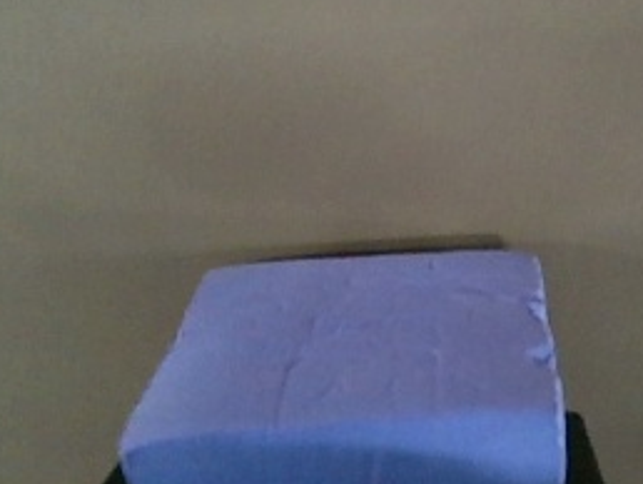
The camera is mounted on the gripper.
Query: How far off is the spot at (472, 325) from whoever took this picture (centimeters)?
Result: Approx. 14.2 cm.
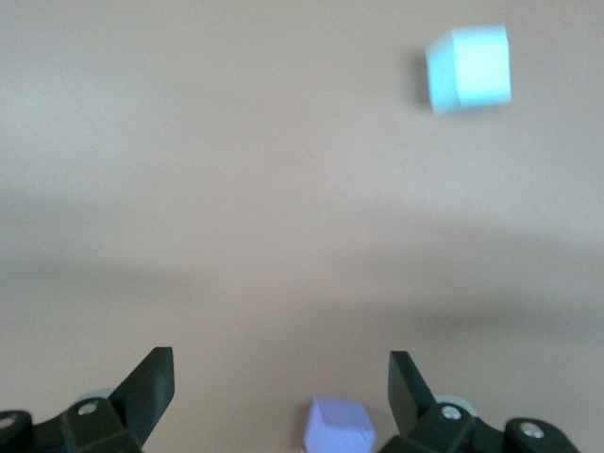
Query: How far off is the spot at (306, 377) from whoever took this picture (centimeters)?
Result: Approx. 44.7 cm.
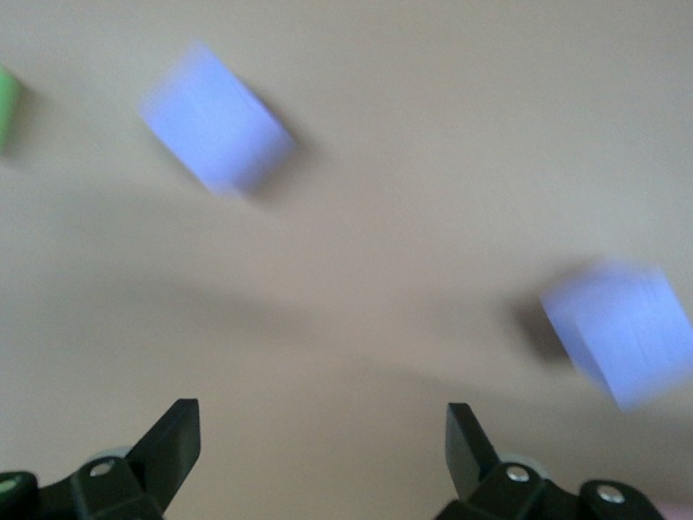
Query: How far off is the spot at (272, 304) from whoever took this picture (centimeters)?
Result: Approx. 33.1 cm.
